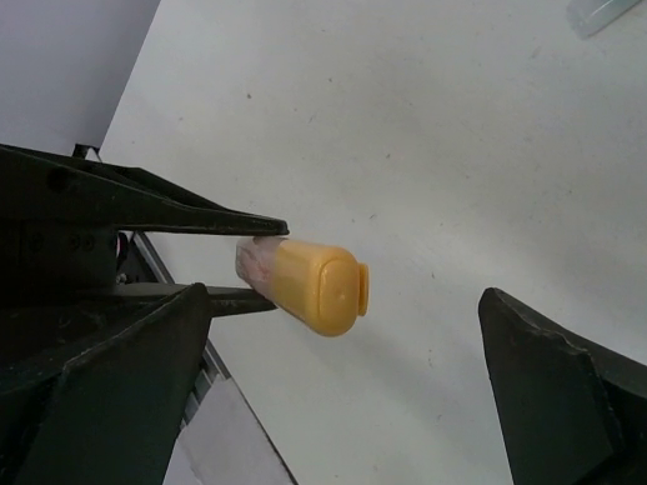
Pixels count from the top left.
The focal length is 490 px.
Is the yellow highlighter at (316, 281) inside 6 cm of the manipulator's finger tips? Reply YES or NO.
YES
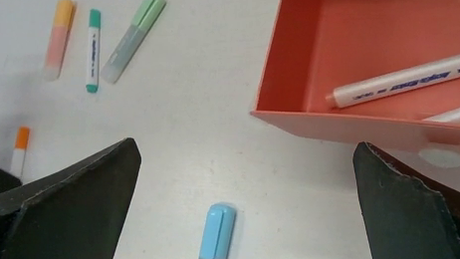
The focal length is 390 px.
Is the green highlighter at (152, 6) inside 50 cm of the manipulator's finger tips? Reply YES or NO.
YES
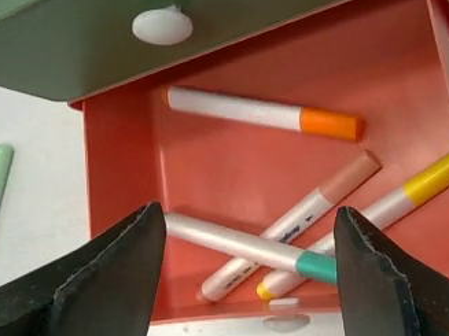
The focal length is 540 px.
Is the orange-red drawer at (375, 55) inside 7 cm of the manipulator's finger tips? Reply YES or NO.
NO
